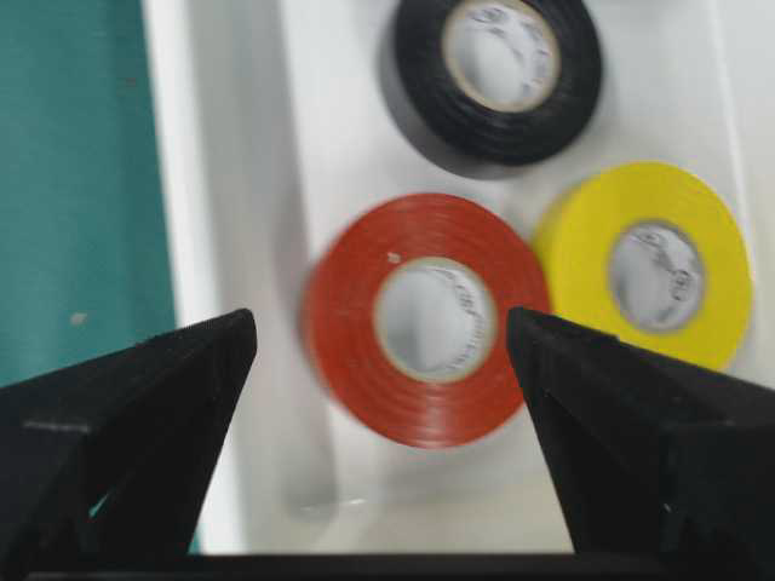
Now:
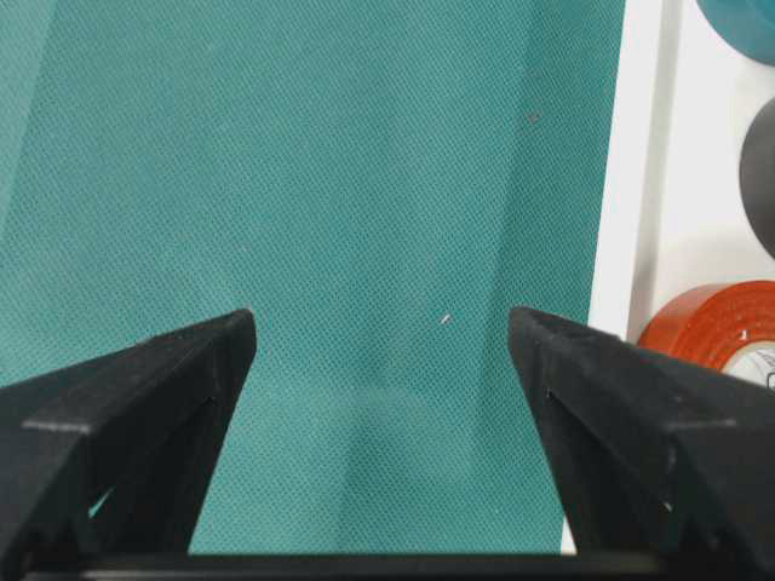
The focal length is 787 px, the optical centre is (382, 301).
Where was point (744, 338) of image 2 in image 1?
[394, 260]
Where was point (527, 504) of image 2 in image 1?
hidden
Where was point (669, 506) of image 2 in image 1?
on the gripper
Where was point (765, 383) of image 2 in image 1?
[459, 294]
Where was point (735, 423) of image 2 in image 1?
on the gripper
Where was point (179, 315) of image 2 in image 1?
out of view
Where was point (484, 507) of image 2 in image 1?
hidden
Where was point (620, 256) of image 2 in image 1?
[191, 214]
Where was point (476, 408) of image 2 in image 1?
hidden
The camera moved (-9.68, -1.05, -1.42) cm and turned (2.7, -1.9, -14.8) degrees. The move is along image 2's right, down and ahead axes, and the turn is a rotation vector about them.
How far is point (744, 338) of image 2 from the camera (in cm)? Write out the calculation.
In image 1: (394, 260)
Lens distortion: small
Without the rotation = (394, 260) rotated by (-2.7, 1.9, 14.8) degrees = (425, 304)
Disparity in x = 425 - 744 = -319 px
Pixels from centre = 425 - 382 = 43 px
Depth = (focal length * move right - pixels from centre * move ahead) / disparity = (787 * (-9.68) - 43 * (-1.42)) / (-319) = (-7618.16 - (-61.06)) / (-319) = -7557.1 / (-319) = 23.7 cm
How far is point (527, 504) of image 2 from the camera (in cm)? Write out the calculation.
In image 1: hidden, so can't triangulate
Depth by eye ≈ 24.0 cm
